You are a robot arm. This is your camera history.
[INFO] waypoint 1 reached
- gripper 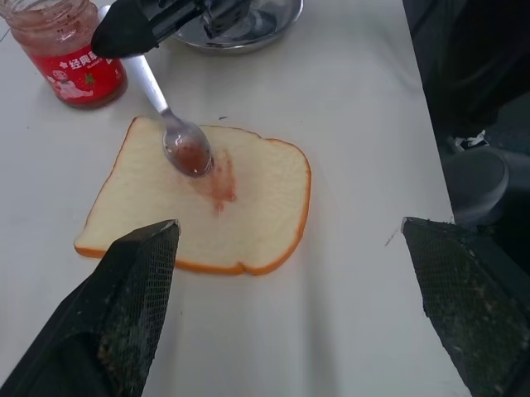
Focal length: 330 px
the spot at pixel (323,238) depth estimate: 21 cm
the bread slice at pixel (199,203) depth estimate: 21 cm
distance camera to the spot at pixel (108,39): 19 cm
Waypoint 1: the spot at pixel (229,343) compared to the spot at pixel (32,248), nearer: the spot at pixel (229,343)
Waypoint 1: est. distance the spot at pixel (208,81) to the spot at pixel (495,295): 27 cm
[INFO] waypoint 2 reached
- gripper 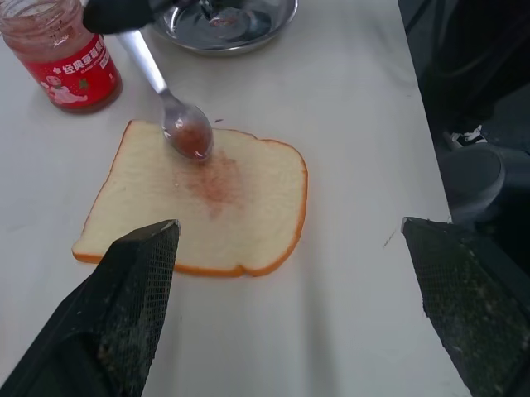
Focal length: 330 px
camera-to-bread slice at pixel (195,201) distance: 21 cm
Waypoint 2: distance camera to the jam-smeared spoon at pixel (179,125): 20 cm
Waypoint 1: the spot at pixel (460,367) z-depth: 7 cm
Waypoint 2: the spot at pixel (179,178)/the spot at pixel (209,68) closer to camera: the spot at pixel (179,178)
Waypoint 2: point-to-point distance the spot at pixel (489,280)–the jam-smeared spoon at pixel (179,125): 18 cm
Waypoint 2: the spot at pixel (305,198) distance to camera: 21 cm
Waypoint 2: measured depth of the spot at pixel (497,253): 7 cm
